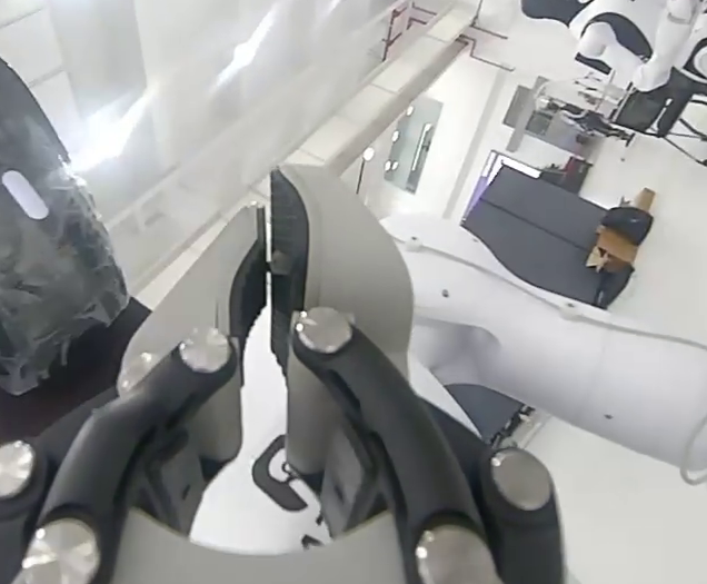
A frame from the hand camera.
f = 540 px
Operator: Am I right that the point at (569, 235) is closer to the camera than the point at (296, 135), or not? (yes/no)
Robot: yes
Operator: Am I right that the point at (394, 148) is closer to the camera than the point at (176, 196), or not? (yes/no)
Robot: no
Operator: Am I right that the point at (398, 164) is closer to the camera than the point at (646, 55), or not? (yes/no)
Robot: no
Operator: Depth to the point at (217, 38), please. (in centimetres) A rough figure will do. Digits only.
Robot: 437
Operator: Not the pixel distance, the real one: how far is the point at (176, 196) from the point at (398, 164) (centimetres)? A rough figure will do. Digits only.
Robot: 296
